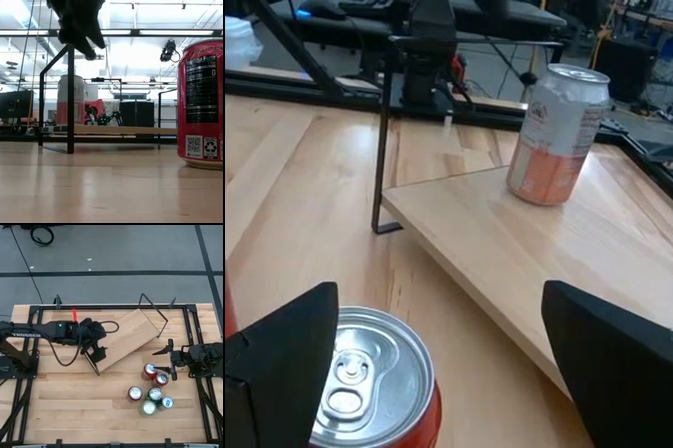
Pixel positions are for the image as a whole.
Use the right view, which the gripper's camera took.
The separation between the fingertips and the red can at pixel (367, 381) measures 0.043 metres.
